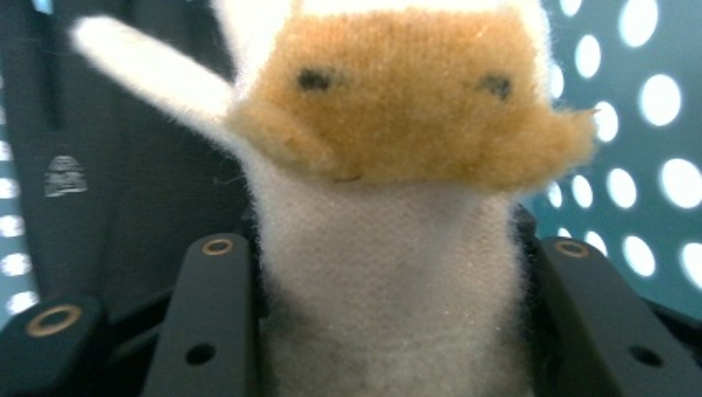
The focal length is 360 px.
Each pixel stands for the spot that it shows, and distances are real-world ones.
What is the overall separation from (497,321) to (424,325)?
0.048ft

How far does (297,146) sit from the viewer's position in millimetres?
71

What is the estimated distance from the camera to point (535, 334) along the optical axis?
0.233ft

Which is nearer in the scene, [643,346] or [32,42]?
[643,346]

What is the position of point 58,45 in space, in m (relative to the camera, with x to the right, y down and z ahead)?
(-0.103, -0.054, 0.126)

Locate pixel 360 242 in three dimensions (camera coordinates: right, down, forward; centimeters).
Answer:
(0.2, 0.8, 6.9)

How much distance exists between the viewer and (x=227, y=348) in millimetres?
52

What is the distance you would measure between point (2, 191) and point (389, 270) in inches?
6.18

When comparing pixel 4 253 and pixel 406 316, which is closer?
pixel 406 316

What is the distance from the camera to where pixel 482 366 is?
0.07 metres

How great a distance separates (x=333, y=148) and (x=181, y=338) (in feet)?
0.14

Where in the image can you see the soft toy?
(389, 166)

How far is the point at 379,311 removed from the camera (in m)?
0.07

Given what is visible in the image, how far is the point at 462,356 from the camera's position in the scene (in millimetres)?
67

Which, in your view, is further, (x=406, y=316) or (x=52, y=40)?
(x=52, y=40)

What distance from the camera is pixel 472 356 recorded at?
67mm

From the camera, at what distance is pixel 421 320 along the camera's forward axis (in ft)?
0.22
